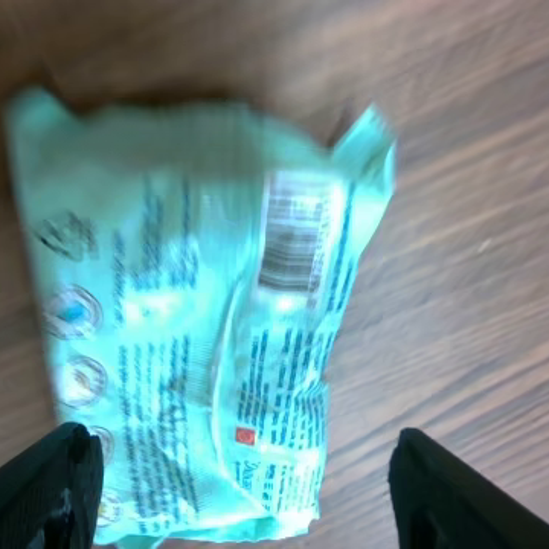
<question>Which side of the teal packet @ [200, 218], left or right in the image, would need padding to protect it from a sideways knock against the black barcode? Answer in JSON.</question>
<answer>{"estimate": "right"}</answer>
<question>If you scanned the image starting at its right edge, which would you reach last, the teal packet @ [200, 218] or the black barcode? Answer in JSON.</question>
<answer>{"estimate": "the teal packet"}</answer>
